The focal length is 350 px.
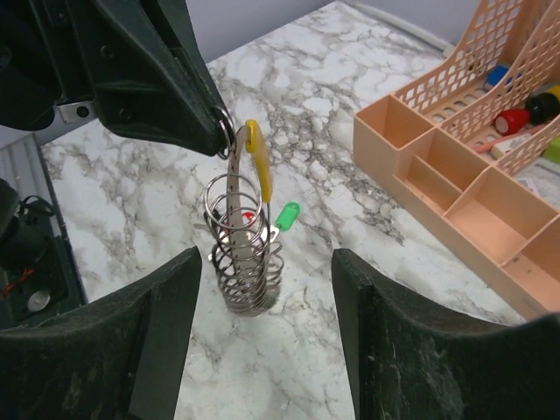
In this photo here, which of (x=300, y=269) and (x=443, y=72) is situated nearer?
(x=300, y=269)

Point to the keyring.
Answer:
[287, 216]

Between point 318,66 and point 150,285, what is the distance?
645mm

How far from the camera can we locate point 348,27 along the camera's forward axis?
71.9cm

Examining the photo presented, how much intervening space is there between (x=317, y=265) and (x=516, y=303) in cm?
22.1

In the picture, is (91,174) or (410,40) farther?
(410,40)

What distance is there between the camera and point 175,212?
0.513 metres

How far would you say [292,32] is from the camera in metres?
0.735

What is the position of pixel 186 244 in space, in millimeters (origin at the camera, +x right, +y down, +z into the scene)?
(-132, 46, 479)

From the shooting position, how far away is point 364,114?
0.457m

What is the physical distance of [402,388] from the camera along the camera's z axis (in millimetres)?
70

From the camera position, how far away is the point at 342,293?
134 mm

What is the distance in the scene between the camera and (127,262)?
0.477 metres

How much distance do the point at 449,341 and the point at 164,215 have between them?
503 millimetres

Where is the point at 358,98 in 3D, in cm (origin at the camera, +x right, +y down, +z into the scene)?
(13.2, -19.5, 59.3)

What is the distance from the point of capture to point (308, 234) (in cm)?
46.2

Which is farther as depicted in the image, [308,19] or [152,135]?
[308,19]

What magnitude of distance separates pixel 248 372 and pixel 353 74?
52.5 cm
